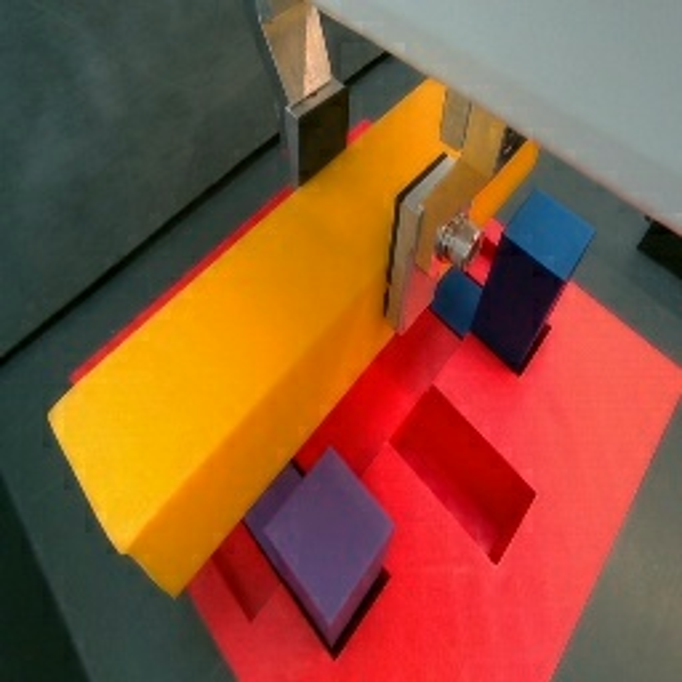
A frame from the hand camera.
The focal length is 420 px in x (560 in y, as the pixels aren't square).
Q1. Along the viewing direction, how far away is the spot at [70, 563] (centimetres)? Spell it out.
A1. twenty-three centimetres

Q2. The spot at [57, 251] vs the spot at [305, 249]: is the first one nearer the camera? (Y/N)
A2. N

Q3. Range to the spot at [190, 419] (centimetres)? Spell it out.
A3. ten centimetres

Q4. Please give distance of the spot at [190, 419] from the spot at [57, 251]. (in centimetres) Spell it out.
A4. twenty-six centimetres

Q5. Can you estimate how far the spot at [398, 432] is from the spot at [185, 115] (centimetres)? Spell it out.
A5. twenty-five centimetres

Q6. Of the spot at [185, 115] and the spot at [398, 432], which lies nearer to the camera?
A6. the spot at [398, 432]

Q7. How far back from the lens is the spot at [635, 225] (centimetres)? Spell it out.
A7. thirty-three centimetres

